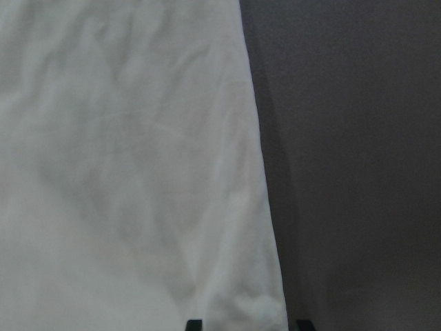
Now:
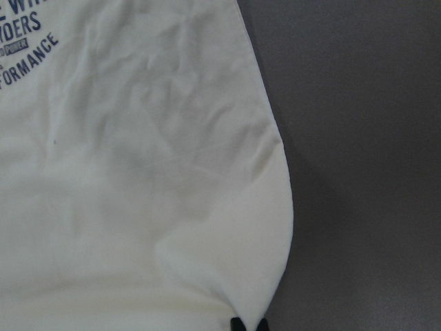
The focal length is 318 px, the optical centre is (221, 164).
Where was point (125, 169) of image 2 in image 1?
[68, 124]
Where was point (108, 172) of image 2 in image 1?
[47, 126]
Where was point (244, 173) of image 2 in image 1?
[219, 135]
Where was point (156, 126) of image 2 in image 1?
[111, 71]
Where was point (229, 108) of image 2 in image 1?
[204, 52]
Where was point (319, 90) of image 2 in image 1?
[317, 35]
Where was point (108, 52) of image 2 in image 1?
out of view
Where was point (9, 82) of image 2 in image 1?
out of view
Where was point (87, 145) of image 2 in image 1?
[23, 92]
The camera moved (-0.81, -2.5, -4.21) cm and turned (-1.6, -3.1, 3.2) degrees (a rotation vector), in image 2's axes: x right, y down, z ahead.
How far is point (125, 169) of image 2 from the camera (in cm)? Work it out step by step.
Match in image 1: (68, 124)
Lens distortion: small
Without the rotation = (68, 124) rotated by (1.6, 3.1, -3.2) degrees = (86, 124)
Parallax in y = 124 - 169 = -45 px
Pixels from centre = 124 - 164 = -40 px
Depth = (focal length × move down - pixels from centre × move ahead) / parallax = (318 × (-2.5) - (-40) × (-4.21)) / (-45) = (-795 - 168.4) / (-45) = -963.4 / (-45) = 21.4 cm
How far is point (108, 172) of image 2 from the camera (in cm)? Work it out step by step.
Match in image 1: (47, 126)
Lens distortion: small
Without the rotation = (47, 126) rotated by (1.6, 3.1, -3.2) degrees = (66, 127)
Parallax in y = 127 - 172 = -45 px
Pixels from centre = 127 - 164 = -37 px
Depth = (focal length × move down - pixels from centre × move ahead) / parallax = (318 × (-2.5) - (-37) × (-4.21)) / (-45) = (-795 - 155.77) / (-45) = -950.77 / (-45) = 21.1 cm
